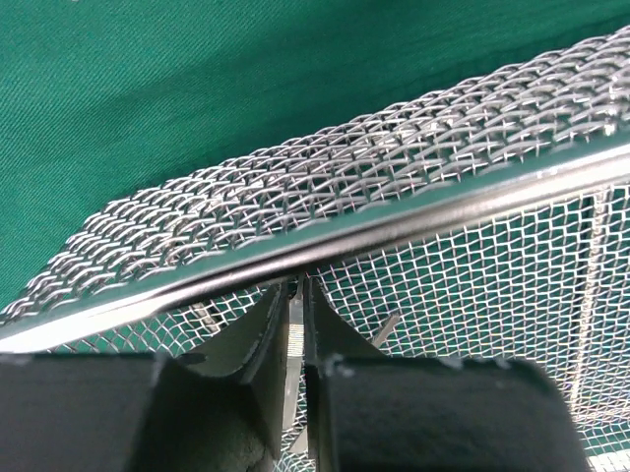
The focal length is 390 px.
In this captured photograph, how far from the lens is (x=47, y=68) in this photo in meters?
0.100

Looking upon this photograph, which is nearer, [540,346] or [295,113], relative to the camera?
[295,113]

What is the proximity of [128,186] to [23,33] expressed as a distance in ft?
0.148

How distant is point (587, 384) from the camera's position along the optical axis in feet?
0.657

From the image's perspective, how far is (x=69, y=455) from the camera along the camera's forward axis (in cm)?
2.8

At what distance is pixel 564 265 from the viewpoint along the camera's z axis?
0.486 ft

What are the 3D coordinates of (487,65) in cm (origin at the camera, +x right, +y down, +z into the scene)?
(4.7, -4.8, 10.4)

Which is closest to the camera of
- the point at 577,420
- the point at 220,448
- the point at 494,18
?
the point at 220,448

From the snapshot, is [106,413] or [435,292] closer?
[106,413]

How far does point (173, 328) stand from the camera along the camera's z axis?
0.160 meters

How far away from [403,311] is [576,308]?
0.251 ft

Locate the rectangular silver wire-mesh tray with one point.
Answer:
[413,210]

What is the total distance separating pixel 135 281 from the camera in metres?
0.065

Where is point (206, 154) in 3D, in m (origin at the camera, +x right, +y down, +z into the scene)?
(-0.032, -0.026, 0.117)

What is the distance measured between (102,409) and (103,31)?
99mm

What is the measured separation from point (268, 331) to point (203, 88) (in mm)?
67

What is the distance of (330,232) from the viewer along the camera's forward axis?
0.191 feet

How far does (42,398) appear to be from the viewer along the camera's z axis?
0.031 m
